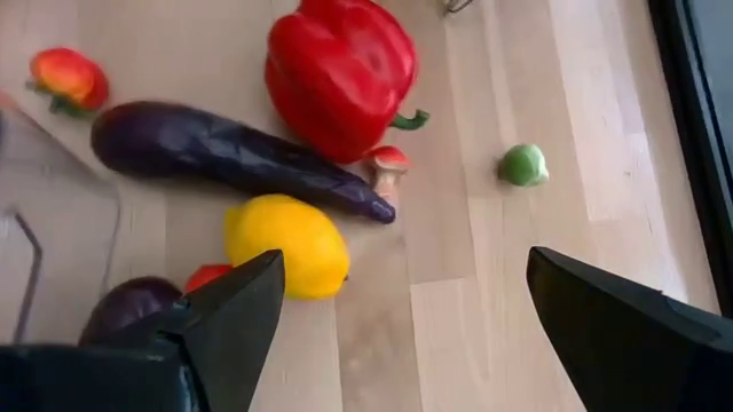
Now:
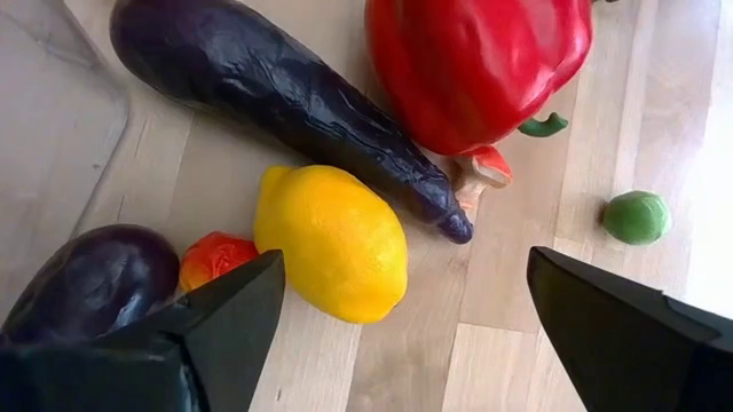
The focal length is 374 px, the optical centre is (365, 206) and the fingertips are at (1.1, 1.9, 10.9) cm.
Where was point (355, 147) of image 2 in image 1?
[282, 175]
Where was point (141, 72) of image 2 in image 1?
[121, 170]
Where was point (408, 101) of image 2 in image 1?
[309, 132]
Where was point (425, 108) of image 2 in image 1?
[321, 134]
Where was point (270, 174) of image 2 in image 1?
[228, 213]
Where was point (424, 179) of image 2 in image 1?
[341, 184]
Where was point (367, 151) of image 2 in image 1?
[291, 176]
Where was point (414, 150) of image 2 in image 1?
[329, 165]
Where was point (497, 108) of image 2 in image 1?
[365, 122]
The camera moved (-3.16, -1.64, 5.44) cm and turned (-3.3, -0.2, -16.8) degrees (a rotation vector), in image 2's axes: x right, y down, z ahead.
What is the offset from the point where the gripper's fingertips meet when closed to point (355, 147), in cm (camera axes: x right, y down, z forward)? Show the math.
Same point in image 1: (282, 175)
Lens distortion: small
Corrected for the turn = (282, 175) rotated by (3.3, 0.2, 16.8) degrees = (298, 131)
Shift in x = 298 − 355 = -57 px
Pixels from centre = 298 − 365 = -67 px
Depth = (focal length × move right − pixels from centre × move ahead) / shift = (374 × (-3.16) − (-67) × 5.44) / (-57) = (-1181.84 − (-364.48)) / (-57) = -817.36 / (-57) = 14.3 cm
Right of the camera = (x − centre x) × depth / focal length = (355 − 365) × 14.3 / 374 = -0.4 cm
Down from the camera = (y − centre y) × depth / focal length = (147 − 206) × 14.3 / 374 = -2.3 cm
From the fingertips = (right, down, depth) − fingertips = (-0.4, -2.3, 14.3) − (1.1, 1.9, 10.9) = (-1.5, -4.2, 3.4) cm
Between the fingers? no
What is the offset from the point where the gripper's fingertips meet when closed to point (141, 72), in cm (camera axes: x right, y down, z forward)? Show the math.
Same point in image 1: (121, 170)
Lens distortion: small
Corrected for the turn = (121, 170) rotated by (3.3, 0.2, 16.8) degrees = (144, 79)
Shift in y = 79 − 72 = 7 px, too small to triangulate
Depth by eye ≈ 13.8 cm
Right of the camera = (x − centre x) × depth / focal length = (141 − 365) × 13.8 / 374 = -8.3 cm
Down from the camera = (y − centre y) × depth / focal length = (72 − 206) × 13.8 / 374 = -4.9 cm
From the fingertips = (right, down, depth) − fingertips = (-8.3, -4.9, 13.8) − (1.1, 1.9, 10.9) = (-9.4, -6.8, 2.9) cm
Between the fingers? no
